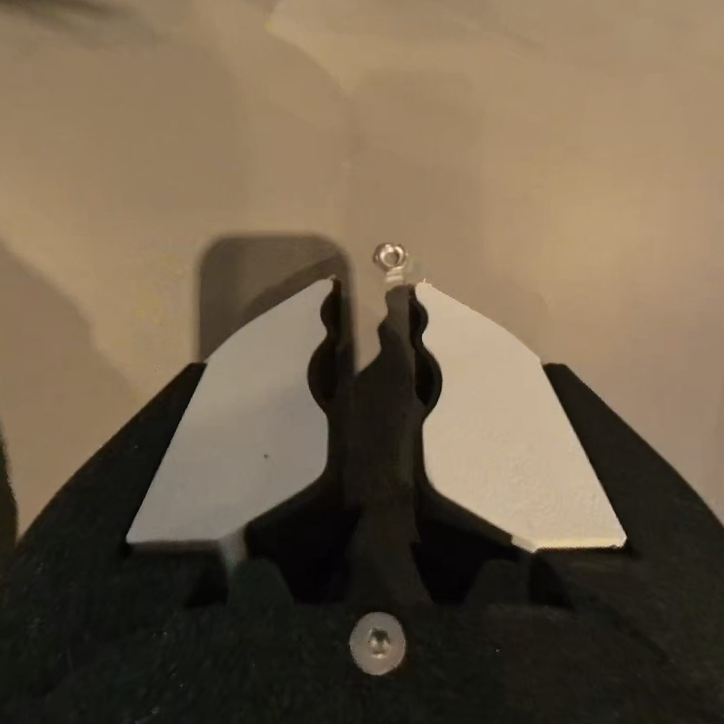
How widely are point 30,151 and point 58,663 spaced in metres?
0.160

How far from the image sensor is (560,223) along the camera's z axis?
0.157 m

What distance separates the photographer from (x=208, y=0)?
0.164m

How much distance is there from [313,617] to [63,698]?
0.024m

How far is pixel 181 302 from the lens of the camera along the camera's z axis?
0.480 ft

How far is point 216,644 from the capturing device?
52mm

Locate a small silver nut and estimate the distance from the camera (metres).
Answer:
(388, 255), 0.152 metres

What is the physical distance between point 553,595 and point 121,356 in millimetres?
131

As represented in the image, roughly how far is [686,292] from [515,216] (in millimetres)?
65

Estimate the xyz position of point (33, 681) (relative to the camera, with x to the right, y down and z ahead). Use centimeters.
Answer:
(-3.4, 3.3, 5.3)

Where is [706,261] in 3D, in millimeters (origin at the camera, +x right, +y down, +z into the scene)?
(123, -37, 158)

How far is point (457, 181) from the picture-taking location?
0.158 meters

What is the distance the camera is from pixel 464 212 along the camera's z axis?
0.156 m

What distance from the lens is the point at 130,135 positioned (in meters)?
0.154

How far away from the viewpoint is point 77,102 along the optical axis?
15.5 centimetres
